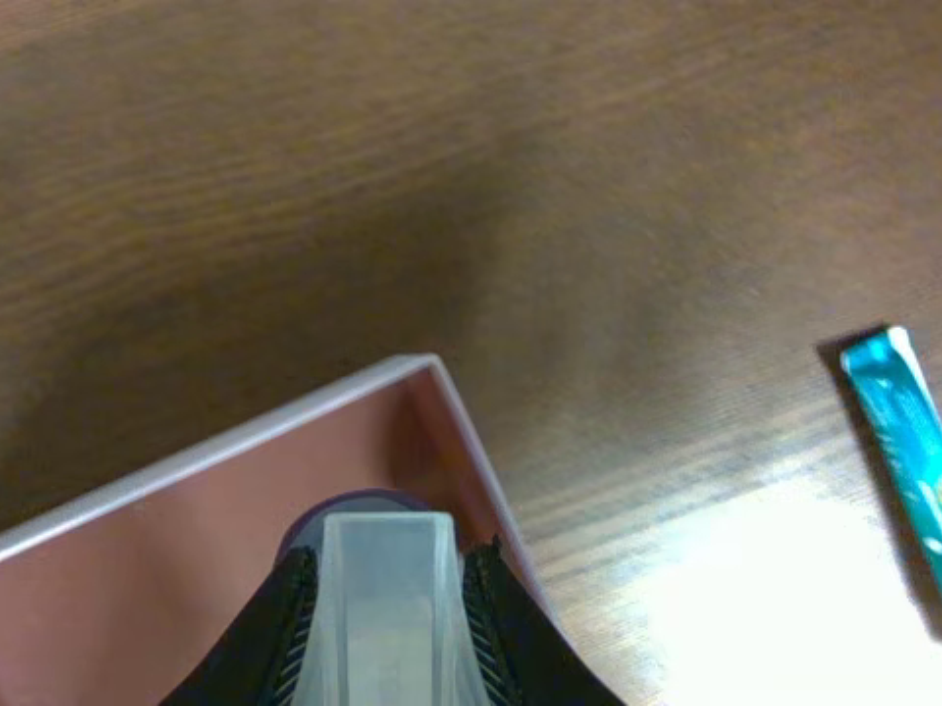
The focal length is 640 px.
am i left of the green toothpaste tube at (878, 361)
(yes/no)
yes
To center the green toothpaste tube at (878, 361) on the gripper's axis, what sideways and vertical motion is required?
In the gripper frame, pointing the fingers straight at the green toothpaste tube at (878, 361) calls for a shift of 20.5 centimetres to the right and 4.9 centimetres down.
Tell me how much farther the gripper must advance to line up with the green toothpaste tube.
The axial distance from the jaws to the green toothpaste tube is 17.0 centimetres.
